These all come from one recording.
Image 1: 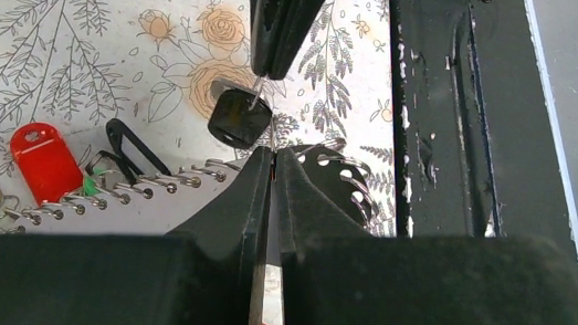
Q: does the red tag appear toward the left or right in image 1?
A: left
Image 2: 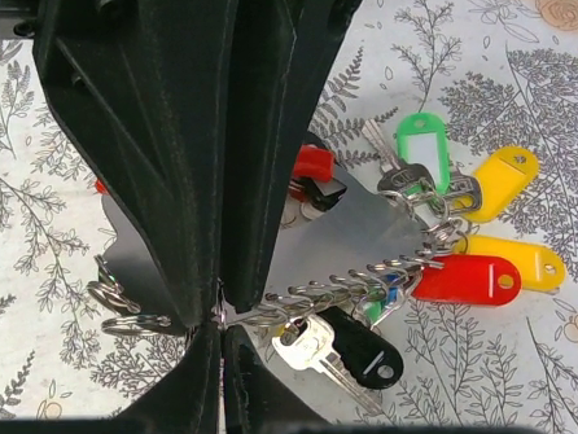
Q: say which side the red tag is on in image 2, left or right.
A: right
